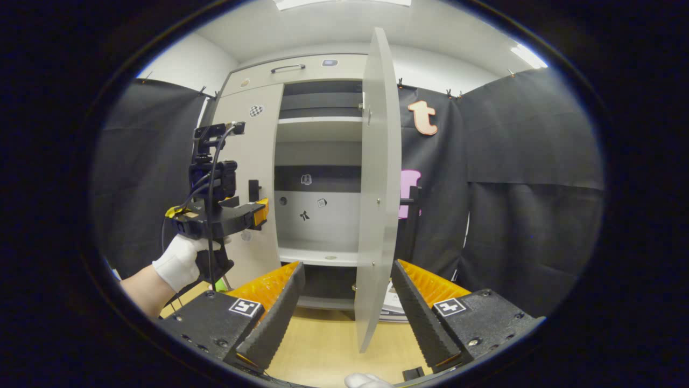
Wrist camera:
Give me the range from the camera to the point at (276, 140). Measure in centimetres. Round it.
64 centimetres or so.
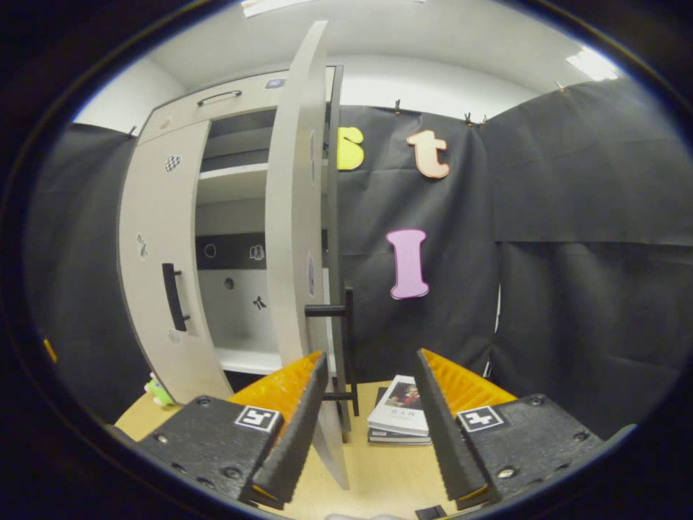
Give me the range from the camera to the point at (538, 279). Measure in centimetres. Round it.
68 centimetres or so.
